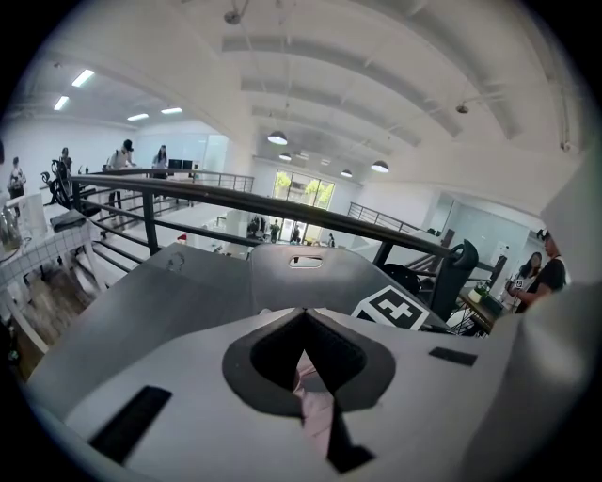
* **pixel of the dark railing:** 281,203
